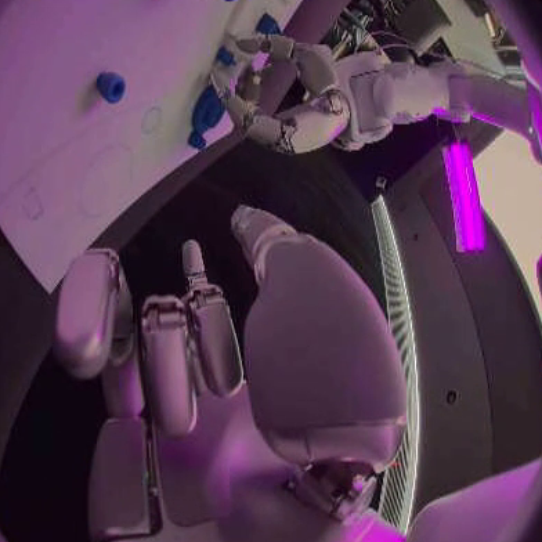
Q1. What is the depth value of the surface at column 115, row 138?
A. 5.0 cm
B. 10.1 cm
C. 20.3 cm
A1. B

Q2. Work out how far the surface at column 126, row 130 is from the camera's viewpoint.
A. 17.5 cm
B. 10.7 cm
C. 28.5 cm
D. 46.4 cm
A2. B

Q3. Is the camera more than 6.9 cm away from the surface at column 130, row 103?
A. No
B. Yes
A3. B

Q4. Depth reading at the surface at column 163, row 103?
A. 12.9 cm
B. 5.0 cm
C. 8.0 cm
D. 3.1 cm
A4. A

